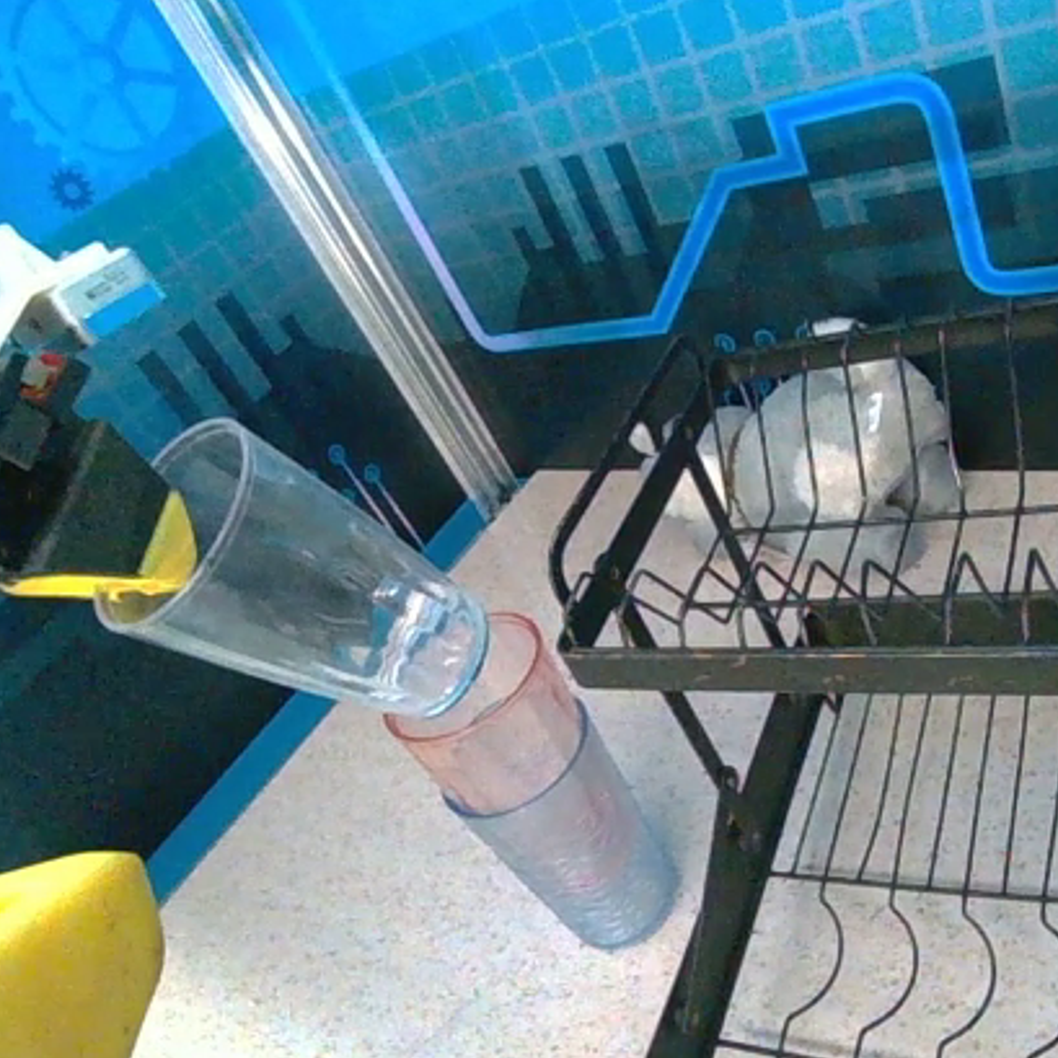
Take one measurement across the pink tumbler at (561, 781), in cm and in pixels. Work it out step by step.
Actual size ≈ 7.6 cm
Endpoints: (482, 843), (607, 747)
Size in the image = sqrt((607 - 482)^2 + (843 - 747)^2) = 158 px
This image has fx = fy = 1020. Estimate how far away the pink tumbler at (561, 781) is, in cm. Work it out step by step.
Distance from the camera = focal length * actual size / size in the image = 1020 * 7.6 / 158 = 49.1 cm
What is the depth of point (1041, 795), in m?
0.525
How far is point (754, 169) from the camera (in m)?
0.681
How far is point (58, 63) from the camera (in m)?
0.736
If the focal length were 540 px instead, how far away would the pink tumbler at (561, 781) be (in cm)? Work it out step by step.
Distance from the camera = focal length * actual size / size in the image = 540 * 7.6 / 158 = 26.0 cm
